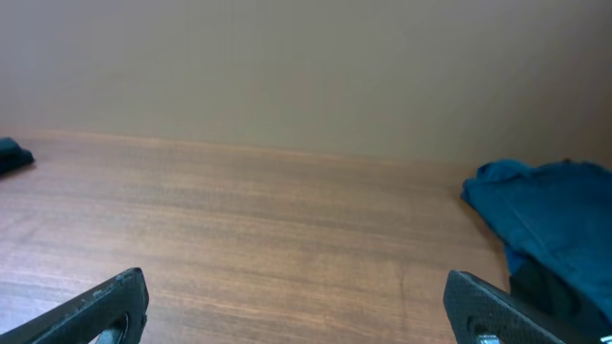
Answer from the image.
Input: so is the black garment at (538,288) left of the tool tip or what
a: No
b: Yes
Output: a: No
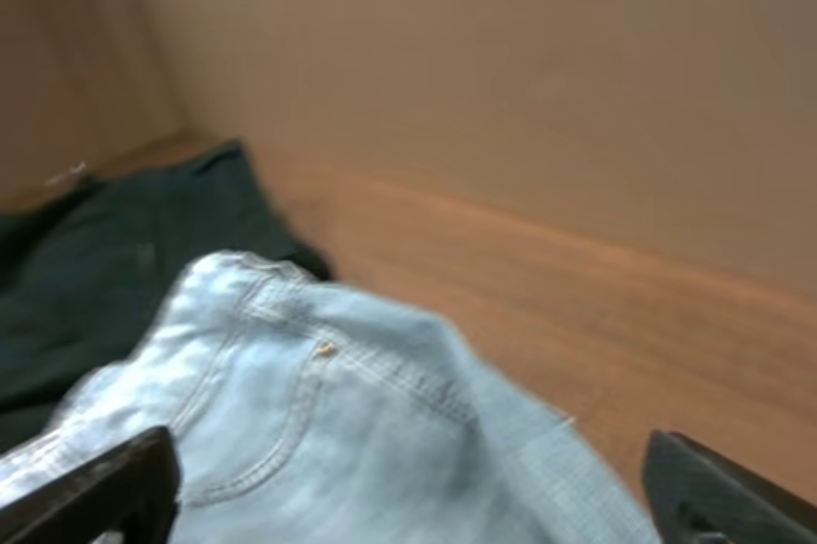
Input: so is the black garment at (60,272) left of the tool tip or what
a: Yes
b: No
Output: a: Yes
